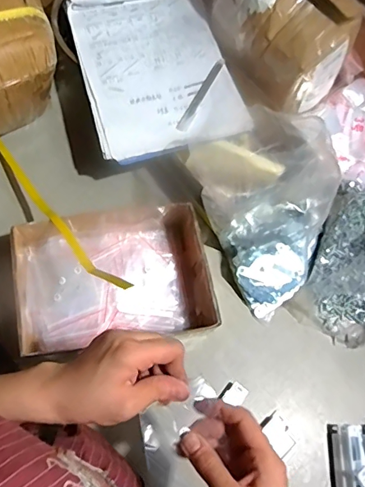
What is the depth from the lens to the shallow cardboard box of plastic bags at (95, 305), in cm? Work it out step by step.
Edge pixels: (15, 292), (208, 266)
True size parallel to the image plane ≈ 26.6 cm
Size in the image = √((208 - 15)² + (292 - 266)²) = 195 px
Focal length ≈ 440 px
Depth = focal length · true size / size in the image = 440 · 26.6 / 195 = 60.0 cm
